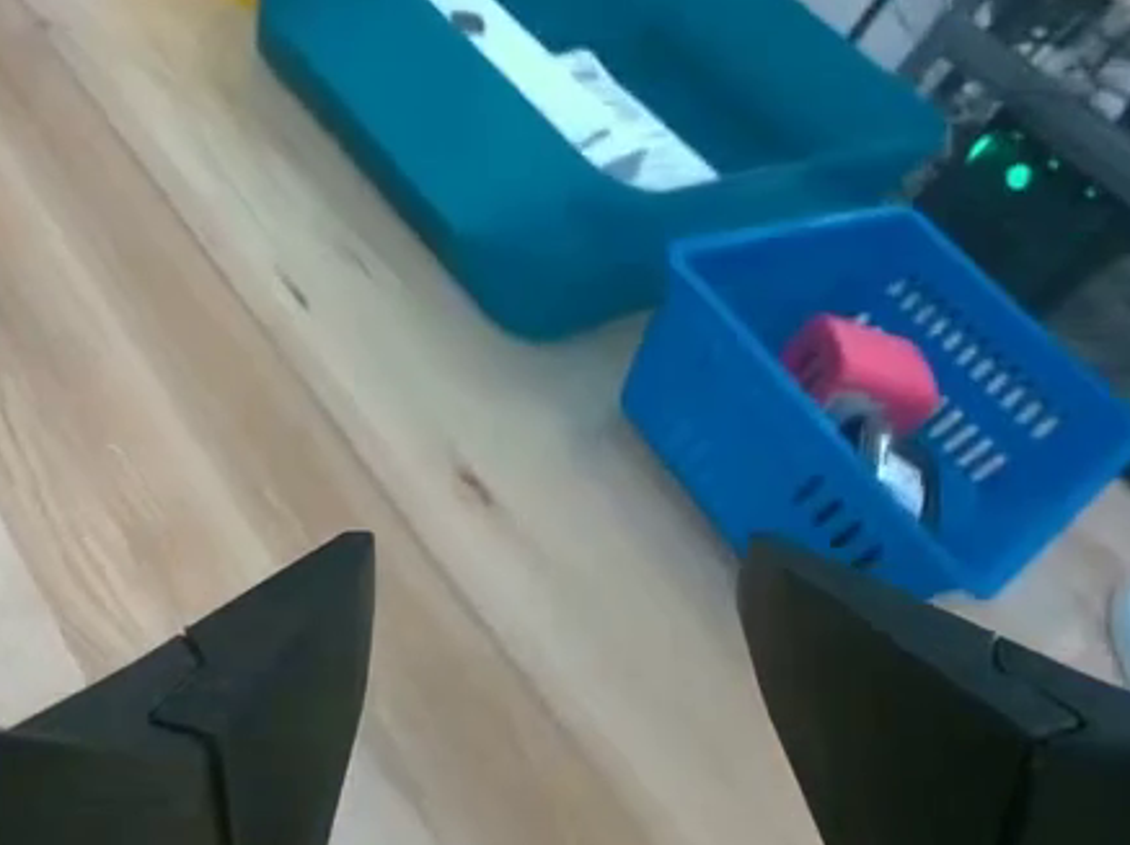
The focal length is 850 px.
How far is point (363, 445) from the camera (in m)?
0.216
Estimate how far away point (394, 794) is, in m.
0.164
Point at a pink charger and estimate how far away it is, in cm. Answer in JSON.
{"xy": [859, 370], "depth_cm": 27.3}
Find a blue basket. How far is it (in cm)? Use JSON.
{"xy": [1033, 438], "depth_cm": 29.4}
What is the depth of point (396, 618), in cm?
18.8
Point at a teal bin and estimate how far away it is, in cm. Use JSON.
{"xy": [808, 127], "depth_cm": 41.3}
